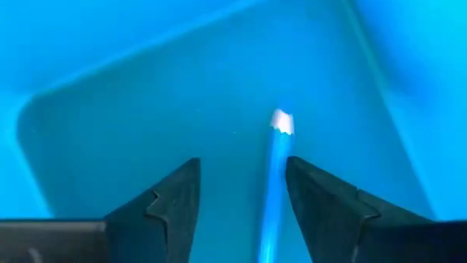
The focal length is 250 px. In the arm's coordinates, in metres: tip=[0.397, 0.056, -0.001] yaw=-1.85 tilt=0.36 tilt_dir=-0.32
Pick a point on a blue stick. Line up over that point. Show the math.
Blue stick: pixel (274, 186)
Spot straight below the gripper: (241, 164)
Offset right in the image ≈ 0.015 m
Offset up in the image ≈ -0.009 m
Image right, in the arm's axes = (cos(yaw), sin(yaw)) = (cos(-1.85), sin(-1.85)) = (-0.276, -0.961)
Image up, in the arm's axes = (-sin(yaw), cos(yaw)) = (0.961, -0.276)
Move = offset right × image right + offset up × image up = 0.015 × (-0.276, -0.961) + (-0.009) × (0.961, -0.276) = (-0.013, -0.012) m
Target = tip + move = (0.397, 0.056) + (-0.013, -0.012) = (0.384, 0.044) m
Length of the move = √((-0.013)² + (-0.012)²) = 0.018 m
Lined up before the move (within 0.02 m)? 0.018 < 0.02, so yes
